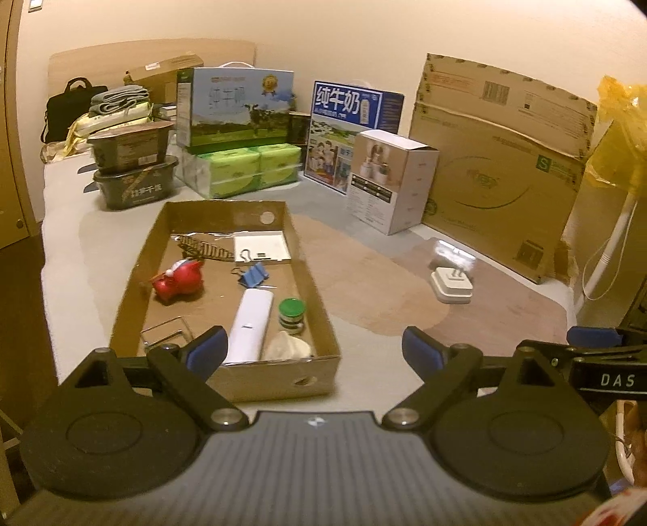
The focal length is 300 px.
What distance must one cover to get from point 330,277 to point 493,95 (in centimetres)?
48.0

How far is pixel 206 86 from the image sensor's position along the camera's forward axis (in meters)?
0.538

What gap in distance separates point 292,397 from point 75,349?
0.873ft

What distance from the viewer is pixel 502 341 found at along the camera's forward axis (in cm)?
36.9

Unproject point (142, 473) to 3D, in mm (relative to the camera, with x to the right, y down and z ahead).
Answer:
(-32, 40, 37)

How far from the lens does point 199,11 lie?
123.5 centimetres

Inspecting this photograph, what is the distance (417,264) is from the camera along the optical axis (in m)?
0.519

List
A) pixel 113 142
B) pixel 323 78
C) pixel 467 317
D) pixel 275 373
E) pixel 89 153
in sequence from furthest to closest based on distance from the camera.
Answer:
pixel 323 78 → pixel 89 153 → pixel 113 142 → pixel 467 317 → pixel 275 373

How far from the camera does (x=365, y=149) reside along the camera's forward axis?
1.875ft

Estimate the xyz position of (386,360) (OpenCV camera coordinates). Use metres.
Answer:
(0.082, 0.123, 0.331)

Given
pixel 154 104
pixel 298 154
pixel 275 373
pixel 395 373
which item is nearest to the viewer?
pixel 275 373

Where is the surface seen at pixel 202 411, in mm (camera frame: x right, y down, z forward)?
(-26, 36, 60)

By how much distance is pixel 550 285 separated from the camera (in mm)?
509

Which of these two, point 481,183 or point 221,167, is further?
point 221,167

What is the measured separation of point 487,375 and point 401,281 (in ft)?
1.300

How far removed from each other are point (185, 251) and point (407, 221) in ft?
1.462

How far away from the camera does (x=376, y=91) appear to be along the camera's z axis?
1.915 ft

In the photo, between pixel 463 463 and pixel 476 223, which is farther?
pixel 476 223

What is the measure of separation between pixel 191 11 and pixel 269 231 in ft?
5.457

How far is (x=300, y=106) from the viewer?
61.76 inches

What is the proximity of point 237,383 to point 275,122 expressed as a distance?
650 mm

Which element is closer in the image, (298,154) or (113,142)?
(113,142)

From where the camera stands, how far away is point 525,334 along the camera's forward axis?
0.383 metres
